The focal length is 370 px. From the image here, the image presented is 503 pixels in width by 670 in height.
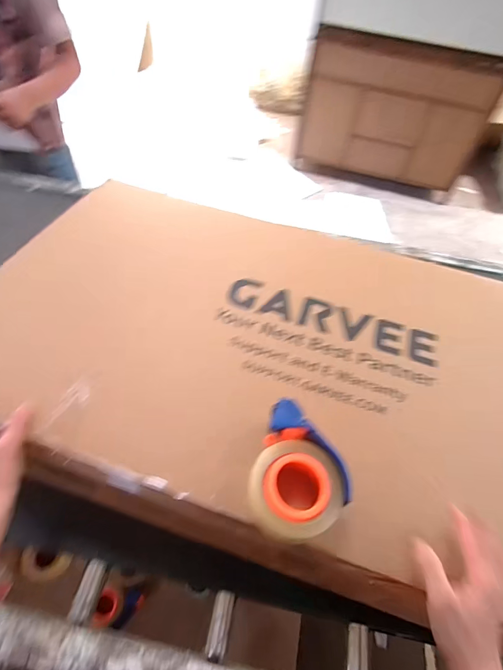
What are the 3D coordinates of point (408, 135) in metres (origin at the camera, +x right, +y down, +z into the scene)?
(0.946, -1.209, 2.263)

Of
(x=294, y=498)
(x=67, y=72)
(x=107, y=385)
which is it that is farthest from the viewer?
(x=67, y=72)

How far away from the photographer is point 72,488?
492 mm

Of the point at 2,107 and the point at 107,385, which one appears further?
the point at 2,107

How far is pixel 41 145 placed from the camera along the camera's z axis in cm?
123.9

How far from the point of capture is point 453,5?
6.067 ft

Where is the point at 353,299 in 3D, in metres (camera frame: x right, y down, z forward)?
(0.298, -0.104, 1.093)

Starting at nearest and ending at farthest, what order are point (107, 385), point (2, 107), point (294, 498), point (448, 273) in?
point (294, 498)
point (107, 385)
point (448, 273)
point (2, 107)

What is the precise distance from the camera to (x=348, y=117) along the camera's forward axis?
2.373m

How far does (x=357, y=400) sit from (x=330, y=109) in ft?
7.861

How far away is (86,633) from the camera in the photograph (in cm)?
51.6

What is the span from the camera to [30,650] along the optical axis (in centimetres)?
49.7

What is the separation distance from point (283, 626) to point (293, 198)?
2437mm

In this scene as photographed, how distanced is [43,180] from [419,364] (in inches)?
45.78

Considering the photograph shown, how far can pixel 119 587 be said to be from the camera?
102.3 cm

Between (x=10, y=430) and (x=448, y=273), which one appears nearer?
(x=10, y=430)

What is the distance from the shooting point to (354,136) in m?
2.440

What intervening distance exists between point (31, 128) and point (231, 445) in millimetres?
1238

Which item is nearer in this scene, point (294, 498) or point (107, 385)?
point (294, 498)

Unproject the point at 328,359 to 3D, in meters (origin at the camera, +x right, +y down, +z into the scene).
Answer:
(0.125, 0.040, 0.610)

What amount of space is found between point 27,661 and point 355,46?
280.5 cm

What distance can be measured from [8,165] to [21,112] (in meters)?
0.334

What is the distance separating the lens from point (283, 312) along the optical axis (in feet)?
2.163
